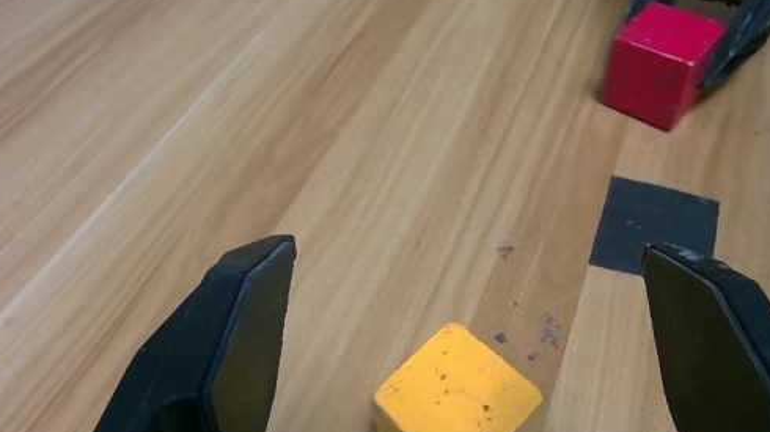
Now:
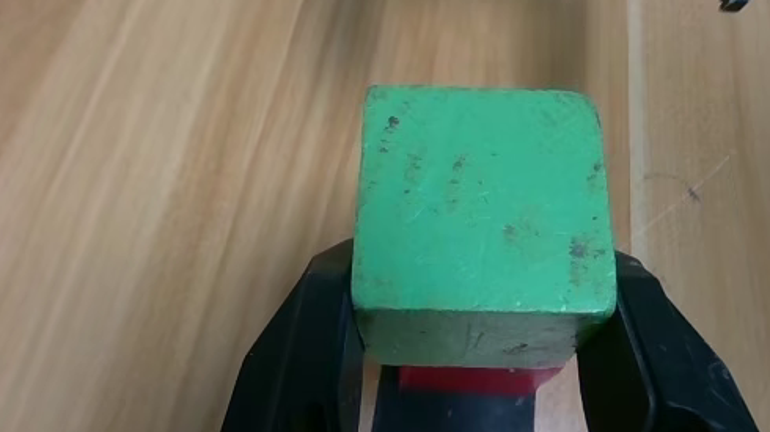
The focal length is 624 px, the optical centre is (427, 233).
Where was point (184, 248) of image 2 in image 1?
[469, 151]
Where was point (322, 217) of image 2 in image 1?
[560, 142]
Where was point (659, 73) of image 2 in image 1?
out of view
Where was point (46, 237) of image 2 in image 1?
[387, 139]
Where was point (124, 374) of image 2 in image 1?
[431, 208]
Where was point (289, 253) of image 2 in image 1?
[537, 159]
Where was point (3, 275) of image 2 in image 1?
[363, 154]
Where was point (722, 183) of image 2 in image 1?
out of view
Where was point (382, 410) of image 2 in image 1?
[597, 248]
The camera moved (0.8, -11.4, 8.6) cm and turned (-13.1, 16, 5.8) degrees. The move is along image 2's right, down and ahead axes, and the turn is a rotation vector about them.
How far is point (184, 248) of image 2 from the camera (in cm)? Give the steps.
Same point in image 1: (469, 151)
Lens distortion: small
With the camera's turn undone = (469, 151) rotated by (13.1, -16, -5.8) degrees = (272, -1)
Parallax in y = -1 - 248 = -249 px
Pixels from centre = -1 - 233 = -234 px
Depth = (focal length · move down - pixels from centre · move ahead) / parallax = (624 · (-11.4) - (-234) · 8.6) / (-249) = (-7113.6 - (-2012.4)) / (-249) = -5101.2 / (-249) = 20.5 cm
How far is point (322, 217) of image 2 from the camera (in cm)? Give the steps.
Same point in image 1: (560, 142)
Lens distortion: small
With the camera's turn undone = (560, 142) rotated by (13.1, -16, -5.8) degrees = (368, -14)
Parallax in y = -14 - 217 = -231 px
Pixels from centre = -14 - 233 = -247 px
Depth = (focal length · move down - pixels from centre · move ahead) / parallax = (624 · (-11.4) - (-247) · 8.6) / (-231) = (-7113.6 - (-2124.2)) / (-231) = -4989.4 / (-231) = 21.6 cm
